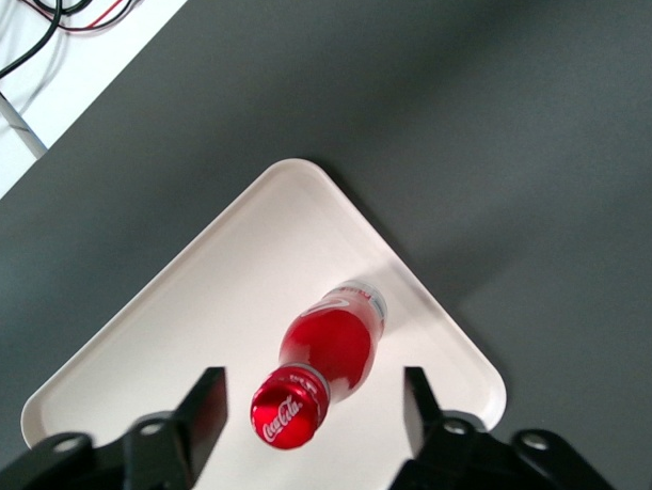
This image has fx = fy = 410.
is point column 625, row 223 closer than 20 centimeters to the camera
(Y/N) N
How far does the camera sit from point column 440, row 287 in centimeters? 31.8
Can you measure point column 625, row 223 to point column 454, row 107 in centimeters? 15.2
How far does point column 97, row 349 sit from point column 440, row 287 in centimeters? 30.6
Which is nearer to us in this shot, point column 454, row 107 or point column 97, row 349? point column 454, row 107
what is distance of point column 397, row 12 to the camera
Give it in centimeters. 31.7
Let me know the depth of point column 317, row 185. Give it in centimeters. 33.1
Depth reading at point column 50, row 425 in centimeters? 38.5
